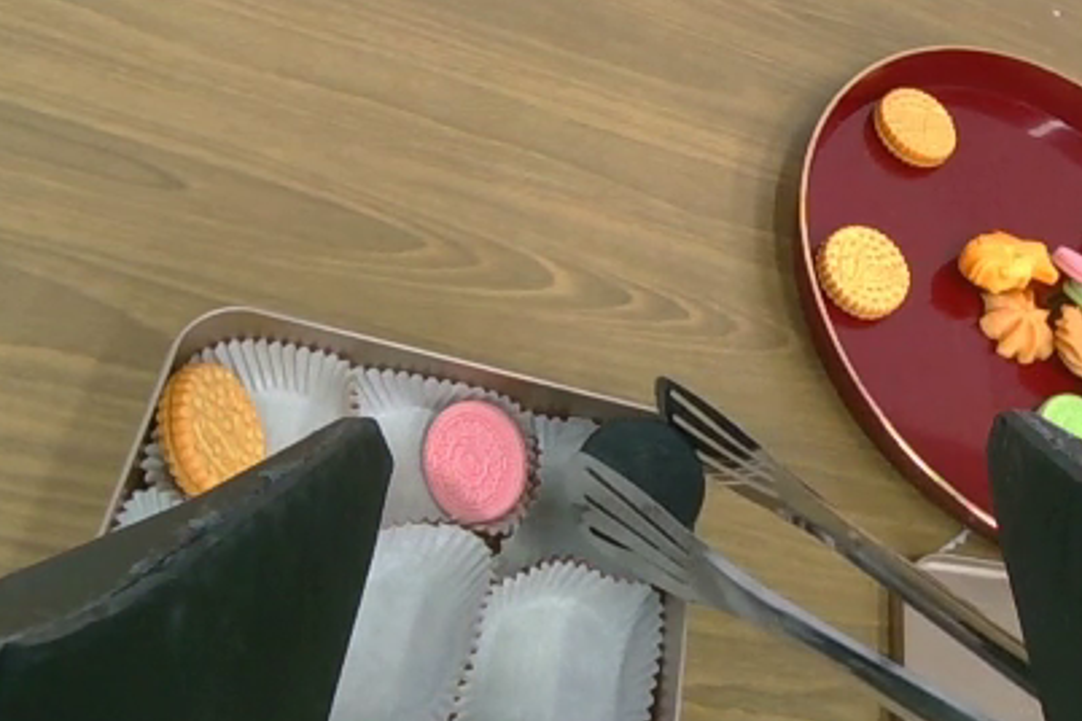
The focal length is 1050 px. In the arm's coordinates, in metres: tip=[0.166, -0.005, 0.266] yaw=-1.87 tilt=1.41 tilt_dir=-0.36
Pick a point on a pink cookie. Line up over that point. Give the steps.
Pink cookie: at (475, 456)
Going straight down, the gripper lands at: (442, 700)
Gap right in the image ~ 0.002 m
Gap up in the image ~ 0.083 m
Image right, in the arm's axes = (cos(yaw), sin(yaw)) = (cos(-1.87), sin(-1.87)) = (-0.295, -0.956)
Image up, in the arm's axes = (-sin(yaw), cos(yaw)) = (0.956, -0.295)
Move = gap right * image right + gap up * image up = 0.002 * (-0.295, -0.956) + 0.083 * (0.956, -0.295) = (0.079, -0.026) m
Goal = tip + move = (0.166, -0.005) + (0.079, -0.026) = (0.245, -0.031) m
Length of the move = sqrt(0.079**2 + (-0.026)**2) = 0.083 m
Lined up already (within 0.02 m)? 0.083 >= 0.02, so no
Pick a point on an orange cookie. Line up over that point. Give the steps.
Orange cookie: at (211, 426)
Going straight down, the gripper lands at: (442, 700)
Gap right in the image ~ -0.085 m
Gap up in the image ~ 0.083 m
Image right, in the arm's axes = (cos(yaw), sin(yaw)) = (cos(-1.87), sin(-1.87)) = (-0.295, -0.956)
Image up, in the arm's axes = (-sin(yaw), cos(yaw)) = (0.956, -0.295)
Move = gap right * image right + gap up * image up = -0.085 * (-0.295, -0.956) + 0.083 * (0.956, -0.295) = (0.104, 0.057) m
Goal = tip + move = (0.166, -0.005) + (0.104, 0.057) = (0.270, 0.052) m
Length of the move = sqrt(0.104**2 + 0.057**2) = 0.119 m
Lined up already (within 0.02 m)? 0.119 >= 0.02, so no
